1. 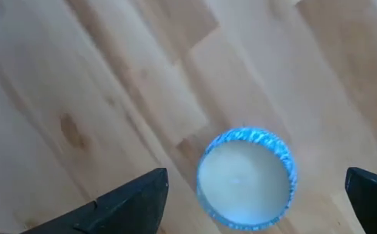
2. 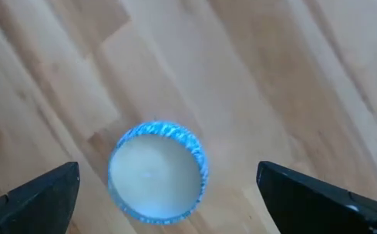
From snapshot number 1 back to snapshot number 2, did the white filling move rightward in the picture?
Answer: No
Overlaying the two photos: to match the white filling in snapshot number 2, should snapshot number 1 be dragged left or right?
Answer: Left
